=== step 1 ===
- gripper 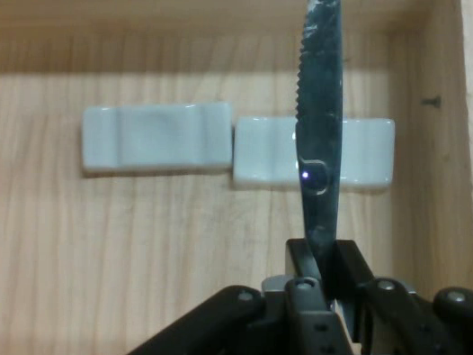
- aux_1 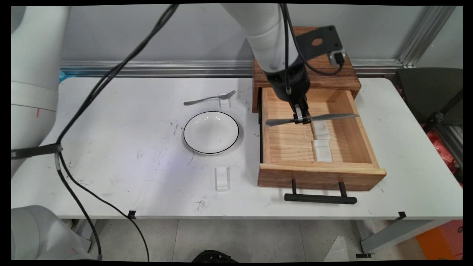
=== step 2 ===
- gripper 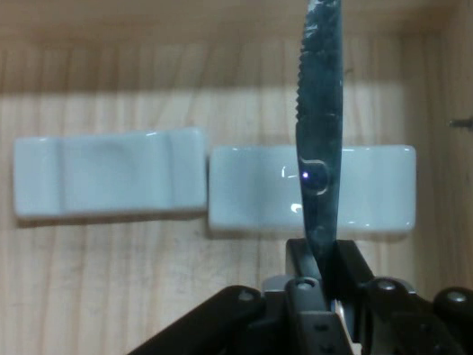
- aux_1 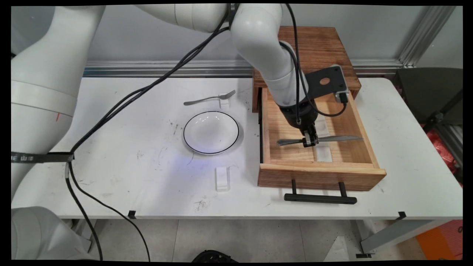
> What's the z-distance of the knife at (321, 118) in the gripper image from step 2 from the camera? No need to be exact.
0.17 meters.
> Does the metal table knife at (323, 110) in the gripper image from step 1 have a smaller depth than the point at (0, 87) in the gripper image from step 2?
Yes.
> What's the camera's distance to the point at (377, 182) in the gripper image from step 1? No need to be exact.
0.36 meters.
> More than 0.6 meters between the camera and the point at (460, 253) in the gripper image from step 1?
No.
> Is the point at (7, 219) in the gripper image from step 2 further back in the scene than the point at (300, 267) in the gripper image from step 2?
Yes.
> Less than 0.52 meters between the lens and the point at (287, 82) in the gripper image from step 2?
Yes.
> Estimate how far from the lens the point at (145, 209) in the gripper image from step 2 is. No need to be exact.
0.30 meters.
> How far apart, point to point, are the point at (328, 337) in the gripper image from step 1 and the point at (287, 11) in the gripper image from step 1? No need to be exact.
0.30 meters.
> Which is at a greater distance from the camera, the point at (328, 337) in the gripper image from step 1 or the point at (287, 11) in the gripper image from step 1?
The point at (287, 11) in the gripper image from step 1.
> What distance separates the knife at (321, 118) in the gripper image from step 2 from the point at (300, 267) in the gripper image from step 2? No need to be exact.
0.05 meters.
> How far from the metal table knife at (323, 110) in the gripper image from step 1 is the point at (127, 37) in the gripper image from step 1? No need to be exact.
0.28 meters.
